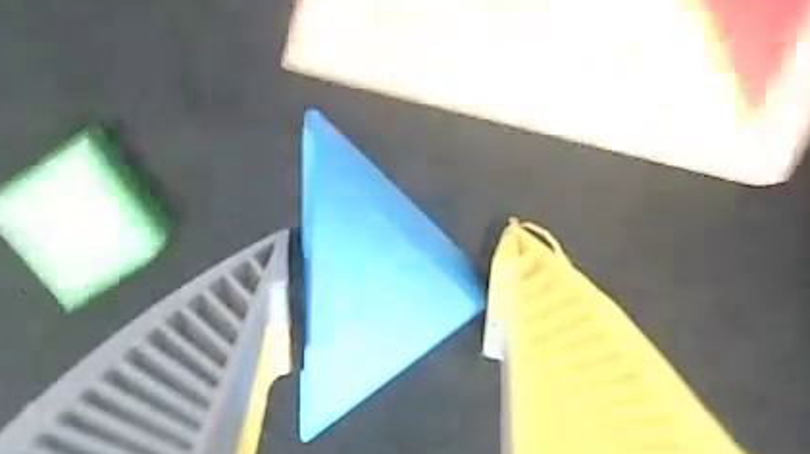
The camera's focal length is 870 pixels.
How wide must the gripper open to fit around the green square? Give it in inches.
My estimate is 1.7 inches.
